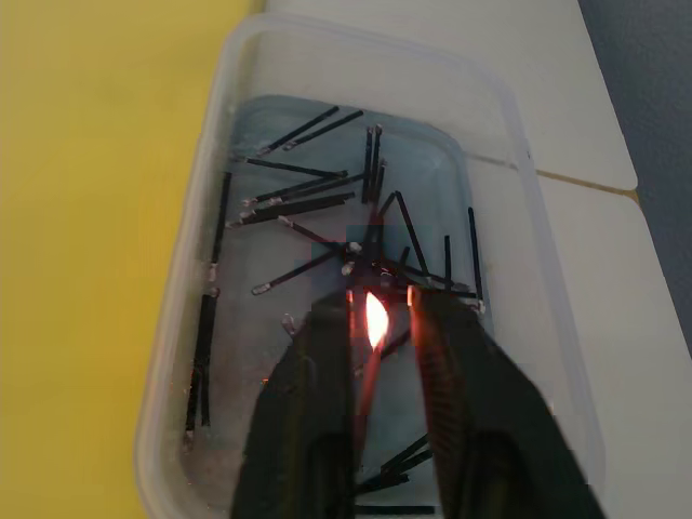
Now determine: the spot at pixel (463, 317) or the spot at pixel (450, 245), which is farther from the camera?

the spot at pixel (450, 245)

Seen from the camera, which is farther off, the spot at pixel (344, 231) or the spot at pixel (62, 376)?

the spot at pixel (344, 231)

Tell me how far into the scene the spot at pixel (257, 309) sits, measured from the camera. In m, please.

0.174 meters

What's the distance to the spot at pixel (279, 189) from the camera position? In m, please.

0.202 meters

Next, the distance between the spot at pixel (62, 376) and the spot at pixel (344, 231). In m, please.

0.125 meters

